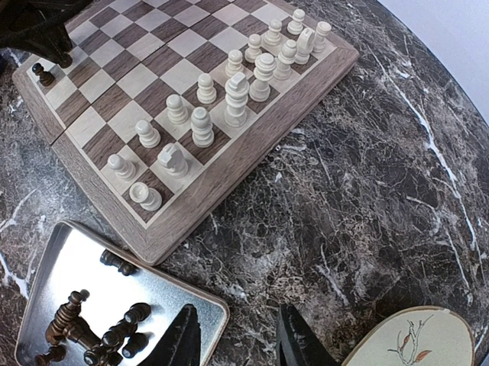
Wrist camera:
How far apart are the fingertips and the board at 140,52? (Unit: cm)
23.9 cm from the fingertips.
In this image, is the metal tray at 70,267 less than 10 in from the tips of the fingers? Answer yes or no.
Yes
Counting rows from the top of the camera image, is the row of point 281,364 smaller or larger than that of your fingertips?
The row number is larger for point 281,364.
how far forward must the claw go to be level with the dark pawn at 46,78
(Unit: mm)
Roughly 167 mm.
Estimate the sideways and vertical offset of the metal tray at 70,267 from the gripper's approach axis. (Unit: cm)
Go 14.9 cm to the left and 6.3 cm down.
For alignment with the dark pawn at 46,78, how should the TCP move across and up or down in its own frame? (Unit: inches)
To center the dark pawn at 46,78 on the tool axis, the gripper moves 7.7 in to the left and 3.8 in up.
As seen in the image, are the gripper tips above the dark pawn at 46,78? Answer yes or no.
No.
